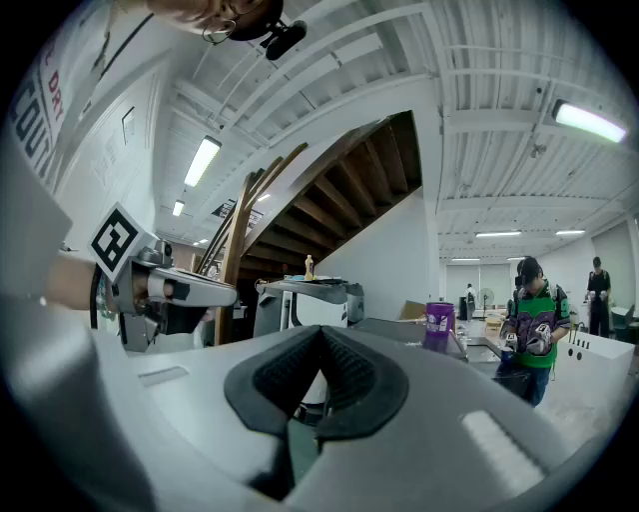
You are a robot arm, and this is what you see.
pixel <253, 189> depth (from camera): 165 cm.
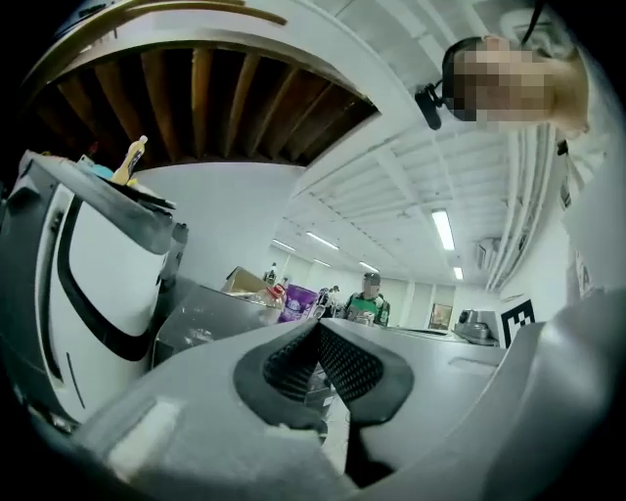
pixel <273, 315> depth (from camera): 68 cm.
